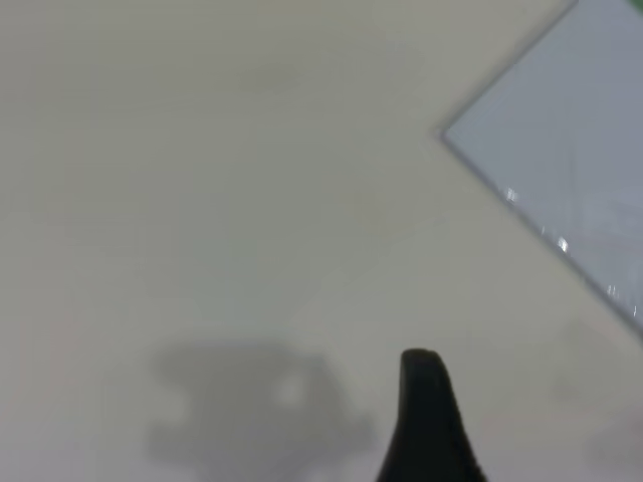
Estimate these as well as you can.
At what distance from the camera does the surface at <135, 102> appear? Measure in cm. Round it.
52 cm.
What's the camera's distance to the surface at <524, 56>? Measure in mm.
544 mm.
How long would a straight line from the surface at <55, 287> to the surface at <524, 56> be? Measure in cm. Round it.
44 cm.
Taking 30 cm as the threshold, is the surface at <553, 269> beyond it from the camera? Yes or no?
Yes.
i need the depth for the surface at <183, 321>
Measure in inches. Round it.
19 in.
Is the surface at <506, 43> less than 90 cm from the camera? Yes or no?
Yes.
